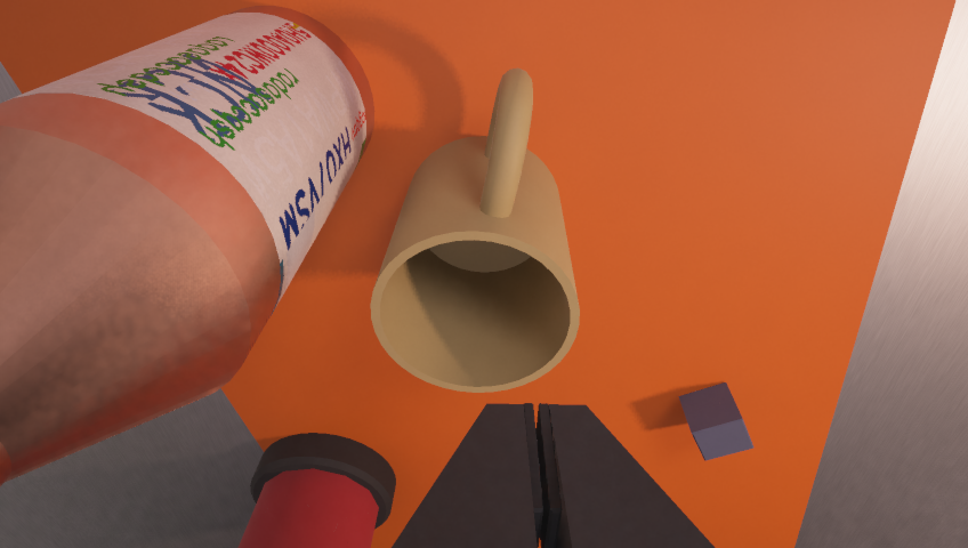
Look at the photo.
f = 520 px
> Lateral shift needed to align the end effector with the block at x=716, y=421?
Around 11.0 centimetres to the right.
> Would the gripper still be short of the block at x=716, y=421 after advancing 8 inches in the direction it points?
no
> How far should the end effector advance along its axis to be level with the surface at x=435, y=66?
Approximately 13.9 centimetres.
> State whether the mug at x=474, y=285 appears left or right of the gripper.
For the mug at x=474, y=285, it's left.
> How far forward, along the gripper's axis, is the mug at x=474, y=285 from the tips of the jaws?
About 12.5 centimetres along the axis.
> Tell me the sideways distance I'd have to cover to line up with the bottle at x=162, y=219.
Estimate: 6.5 centimetres to the left.
